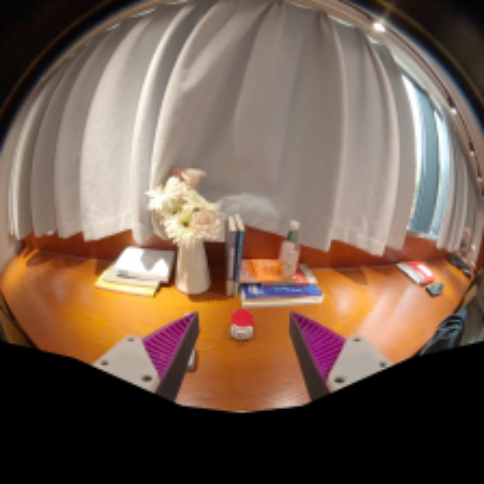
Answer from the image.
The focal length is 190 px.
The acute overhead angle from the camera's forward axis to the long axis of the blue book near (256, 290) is 85°.
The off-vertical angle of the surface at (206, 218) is 34°.
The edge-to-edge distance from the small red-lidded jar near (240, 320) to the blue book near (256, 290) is 10.0 cm.
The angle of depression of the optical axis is 24°.
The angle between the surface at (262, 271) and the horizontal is 1°.
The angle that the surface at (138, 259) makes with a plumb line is 81°.
